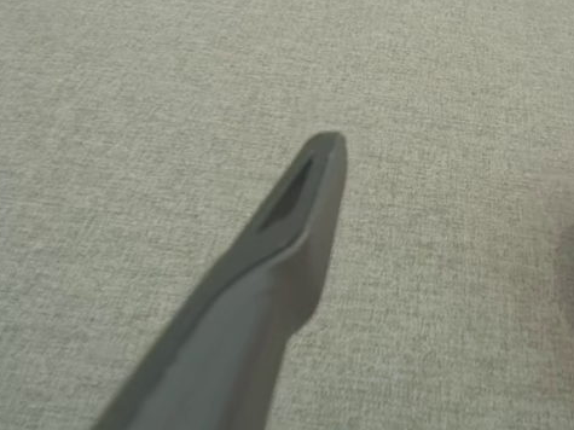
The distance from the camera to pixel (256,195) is 21.5 cm.
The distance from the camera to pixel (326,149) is 9.9 cm.
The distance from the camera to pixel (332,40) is 27.3 cm.
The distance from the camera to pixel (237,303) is 7.8 cm.
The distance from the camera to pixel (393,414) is 16.8 cm.
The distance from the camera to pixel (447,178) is 21.5 cm.
